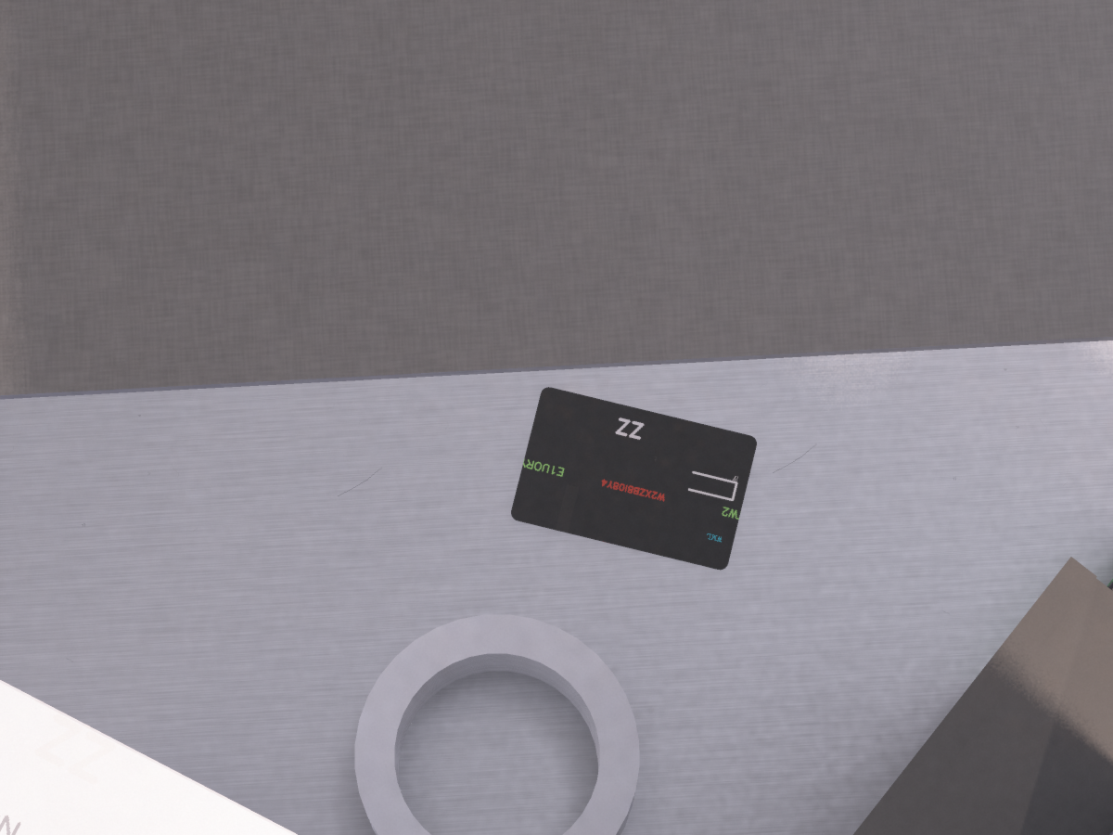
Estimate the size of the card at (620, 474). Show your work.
Physical size ≈ 8.6 cm
Opposite edges: (526, 452), (741, 504)
Size in the image = sqrt((741 - 526)^2 + (504 - 452)^2) = 221 px
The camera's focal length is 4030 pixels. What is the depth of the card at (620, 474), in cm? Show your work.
Depth = focal length * physical size / size in the image = 4030 * 8.6 / 221 = 156.8 cm
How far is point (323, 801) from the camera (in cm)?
153.0
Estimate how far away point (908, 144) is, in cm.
251.3
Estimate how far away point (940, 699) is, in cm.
153.8
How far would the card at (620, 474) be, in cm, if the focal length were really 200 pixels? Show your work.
Depth = focal length * physical size / size in the image = 200 * 8.6 / 221 = 7.8 cm
